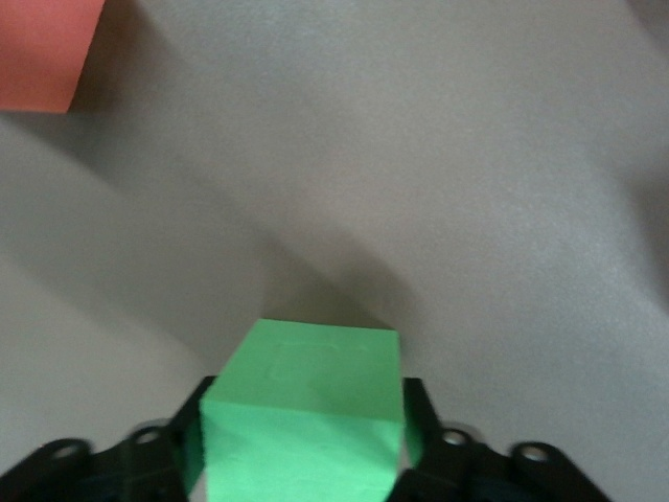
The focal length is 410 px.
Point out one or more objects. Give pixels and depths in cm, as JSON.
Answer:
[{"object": "green block", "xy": [305, 403], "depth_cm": 12.0}]

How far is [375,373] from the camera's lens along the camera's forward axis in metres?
0.137

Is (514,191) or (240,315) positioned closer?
(514,191)

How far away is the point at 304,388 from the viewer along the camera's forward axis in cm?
12.7

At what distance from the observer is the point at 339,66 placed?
5.84 inches

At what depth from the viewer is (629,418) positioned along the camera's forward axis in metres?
0.172

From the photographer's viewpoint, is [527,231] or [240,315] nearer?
[527,231]

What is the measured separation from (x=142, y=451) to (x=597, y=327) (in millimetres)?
168

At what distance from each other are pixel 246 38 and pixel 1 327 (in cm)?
18.2

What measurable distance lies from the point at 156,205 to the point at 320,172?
0.072 m

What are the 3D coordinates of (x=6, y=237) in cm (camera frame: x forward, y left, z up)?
(18.4, 15.1, 0.8)

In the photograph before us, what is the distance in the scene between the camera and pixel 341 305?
0.173m

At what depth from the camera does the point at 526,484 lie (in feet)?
0.317

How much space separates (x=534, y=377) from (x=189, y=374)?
15.6 centimetres

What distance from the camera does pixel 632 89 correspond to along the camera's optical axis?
0.457 ft

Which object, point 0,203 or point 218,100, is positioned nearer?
point 218,100

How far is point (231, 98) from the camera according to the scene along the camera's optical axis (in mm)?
156

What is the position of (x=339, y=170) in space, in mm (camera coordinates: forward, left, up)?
(158, -1, 33)
